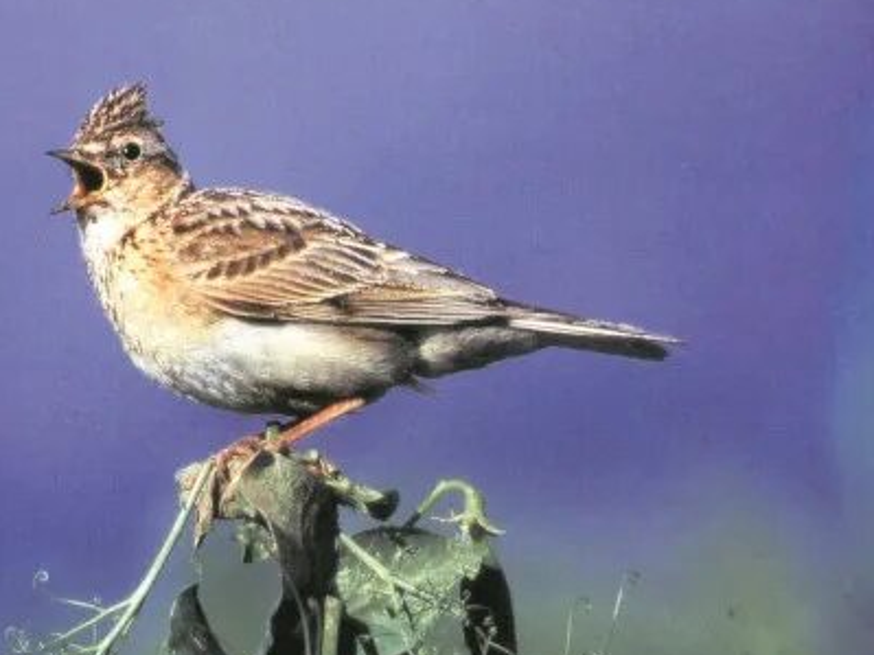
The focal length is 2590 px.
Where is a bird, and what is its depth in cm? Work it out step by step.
Location: (281, 290)
Edge pixels: (53, 211), (662, 355)
Size in the image = sqrt((662 - 53)^2 + (355 - 211)^2) = 626 px
Physical size: about 16.8 cm
Depth = focal length * physical size / size in the image = 2590 * 16.8 / 626 = 69.5 cm
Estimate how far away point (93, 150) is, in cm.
72.4
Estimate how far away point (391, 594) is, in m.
0.43
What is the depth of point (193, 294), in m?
0.69
